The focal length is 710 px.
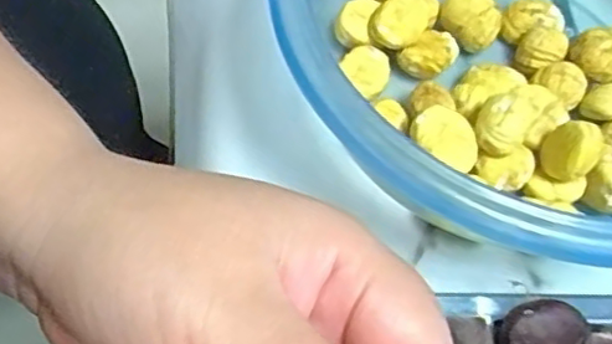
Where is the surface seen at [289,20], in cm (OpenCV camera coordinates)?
(-0.6, -5.4, 25.7)

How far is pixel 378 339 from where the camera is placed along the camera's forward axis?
17.8 cm

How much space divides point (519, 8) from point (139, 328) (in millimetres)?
257

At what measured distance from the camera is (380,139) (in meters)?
0.236

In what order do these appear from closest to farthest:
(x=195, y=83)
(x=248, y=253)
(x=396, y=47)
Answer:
(x=248, y=253), (x=396, y=47), (x=195, y=83)

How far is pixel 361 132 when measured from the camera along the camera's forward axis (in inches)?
9.39

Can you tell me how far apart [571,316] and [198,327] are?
158mm

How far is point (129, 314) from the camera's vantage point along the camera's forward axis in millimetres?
164

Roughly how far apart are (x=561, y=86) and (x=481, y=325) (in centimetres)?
12.0

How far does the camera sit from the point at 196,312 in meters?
0.160

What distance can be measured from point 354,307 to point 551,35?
210 mm

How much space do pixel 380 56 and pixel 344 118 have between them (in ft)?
0.310

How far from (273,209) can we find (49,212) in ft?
0.191

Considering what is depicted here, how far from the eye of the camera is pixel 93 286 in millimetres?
166

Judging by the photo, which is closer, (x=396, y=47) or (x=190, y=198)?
(x=190, y=198)

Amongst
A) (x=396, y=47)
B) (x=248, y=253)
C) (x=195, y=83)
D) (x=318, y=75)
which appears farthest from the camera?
(x=195, y=83)

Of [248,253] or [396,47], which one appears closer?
[248,253]

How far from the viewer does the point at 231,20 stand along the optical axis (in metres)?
0.355

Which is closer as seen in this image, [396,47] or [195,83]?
[396,47]

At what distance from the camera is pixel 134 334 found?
0.540 ft

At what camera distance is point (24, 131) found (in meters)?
0.192

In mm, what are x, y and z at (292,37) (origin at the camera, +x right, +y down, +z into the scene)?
(-5, -47, 254)

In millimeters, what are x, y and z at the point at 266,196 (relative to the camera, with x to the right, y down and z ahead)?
(-11, 7, 188)
